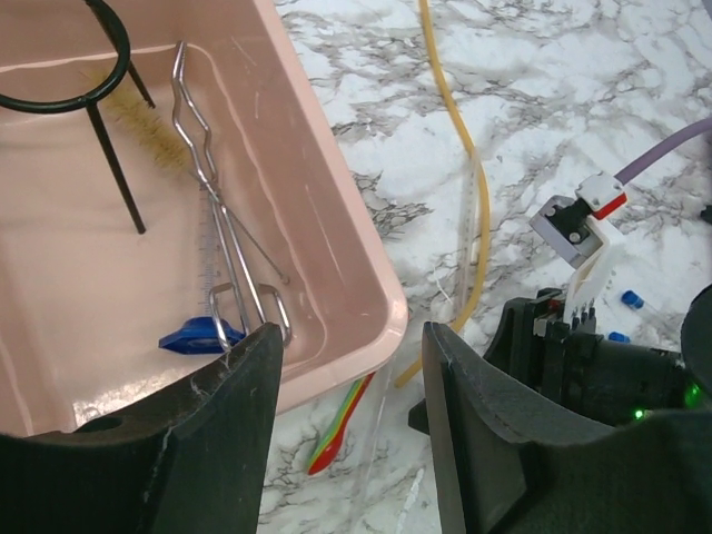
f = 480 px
Operator: Taking depth into account, what's the distance between the spot at column 512, row 73 and the spot at column 165, row 219?
Robot: 0.39 m
Operator: How far back from the lens is the spot at column 512, row 73?
Robot: 0.52 m
Operator: what is distance of the spot at column 261, row 220 to the camera
Robot: 0.37 m
